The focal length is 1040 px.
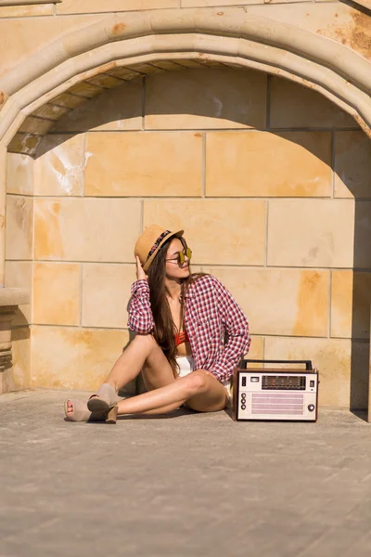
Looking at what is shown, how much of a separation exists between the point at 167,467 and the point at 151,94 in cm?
337

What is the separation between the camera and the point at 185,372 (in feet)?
23.0

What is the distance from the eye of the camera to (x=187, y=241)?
7.62 m

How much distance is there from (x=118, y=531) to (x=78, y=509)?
0.39 m

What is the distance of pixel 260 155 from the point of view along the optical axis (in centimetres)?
744

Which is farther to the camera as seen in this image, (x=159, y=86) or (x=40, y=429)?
(x=159, y=86)

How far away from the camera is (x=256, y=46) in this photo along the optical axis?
696cm

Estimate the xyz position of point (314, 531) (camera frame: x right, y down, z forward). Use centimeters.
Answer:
(51, 99, 409)

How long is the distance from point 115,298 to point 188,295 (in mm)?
983

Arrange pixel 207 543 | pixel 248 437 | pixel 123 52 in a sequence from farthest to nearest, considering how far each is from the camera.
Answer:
pixel 123 52, pixel 248 437, pixel 207 543

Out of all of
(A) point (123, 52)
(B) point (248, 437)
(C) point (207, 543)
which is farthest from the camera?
(A) point (123, 52)

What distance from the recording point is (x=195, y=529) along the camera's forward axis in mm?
4078

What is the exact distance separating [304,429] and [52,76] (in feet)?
10.2

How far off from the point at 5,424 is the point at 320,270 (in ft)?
8.02

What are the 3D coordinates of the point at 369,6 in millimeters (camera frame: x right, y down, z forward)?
(1180, -1745, 6664)

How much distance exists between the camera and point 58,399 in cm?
752

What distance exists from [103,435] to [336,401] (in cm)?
198

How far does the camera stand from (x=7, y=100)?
755 centimetres

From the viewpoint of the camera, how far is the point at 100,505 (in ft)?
14.6

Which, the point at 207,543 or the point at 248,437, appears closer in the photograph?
the point at 207,543

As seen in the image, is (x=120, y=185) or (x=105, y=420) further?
(x=120, y=185)

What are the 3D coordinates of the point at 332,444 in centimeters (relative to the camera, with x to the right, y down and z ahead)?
(84, 95, 596)

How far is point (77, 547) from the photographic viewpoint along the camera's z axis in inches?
150
